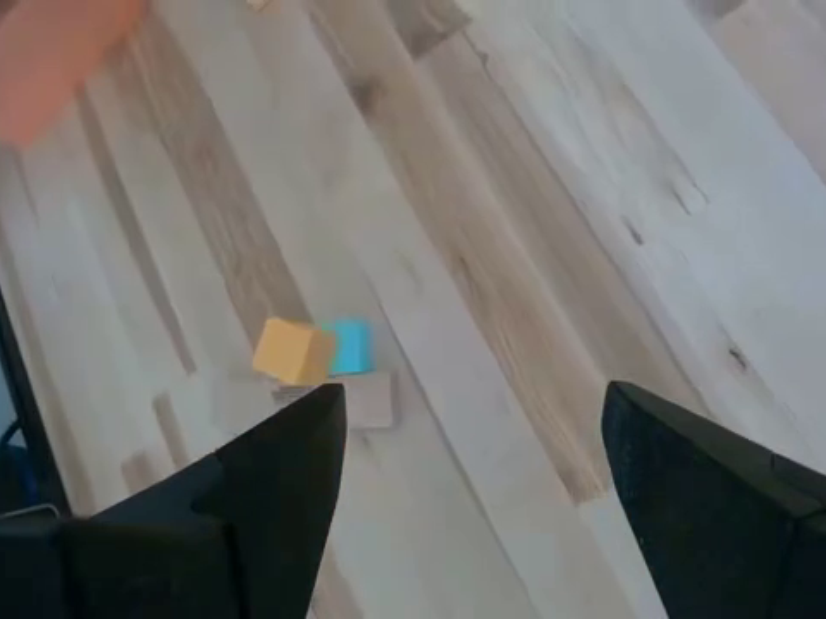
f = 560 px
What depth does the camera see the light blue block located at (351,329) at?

~31.9 centimeters.

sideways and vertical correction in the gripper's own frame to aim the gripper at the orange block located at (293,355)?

7.9 centimeters to the left; 6.8 centimeters down.

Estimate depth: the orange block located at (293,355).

~29.3 centimeters.

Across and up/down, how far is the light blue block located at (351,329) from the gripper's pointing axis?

5.1 centimeters to the left; 6.5 centimeters down.

